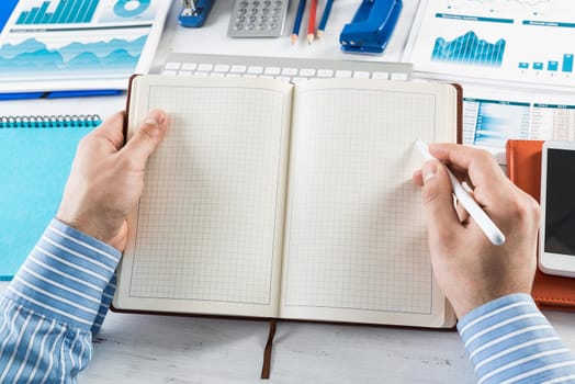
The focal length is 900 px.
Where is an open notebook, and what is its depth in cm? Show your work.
Pixel: (285, 201)
Edge pixels: (134, 211), (420, 198)
Apparent size = sqrt((420 - 134)^2 + (211 - 198)^2) = 286 px
Real size ≈ 25.7 cm
Distance = focal length * real size / apparent size = 900 * 25.7 / 286 = 80.9 cm
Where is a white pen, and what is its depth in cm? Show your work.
Pixel: (468, 202)
Edge pixels: (417, 140), (502, 244)
Apparent size = sqrt((502 - 417)^2 + (244 - 140)^2) = 134 px
Real size ≈ 10.4 cm
Distance = focal length * real size / apparent size = 900 * 10.4 / 134 = 69.9 cm
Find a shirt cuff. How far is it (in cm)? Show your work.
Pixel: (65, 275)
Edge pixels: (26, 306), (106, 244)
Apparent size = sqrt((106 - 26)^2 + (306 - 244)^2) = 101 px
Real size ≈ 8.7 cm
Distance = focal length * real size / apparent size = 900 * 8.7 / 101 = 77.5 cm
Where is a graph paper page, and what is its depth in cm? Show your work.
Pixel: (362, 202)
Edge pixels: (353, 320), (371, 81)
Apparent size = sqrt((371 - 353)^2 + (320 - 81)^2) = 240 px
Real size ≈ 21.3 cm
Distance = focal length * real size / apparent size = 900 * 21.3 / 240 = 79.9 cm
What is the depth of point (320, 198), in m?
0.81
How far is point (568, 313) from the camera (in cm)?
79.6
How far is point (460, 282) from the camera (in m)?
0.75
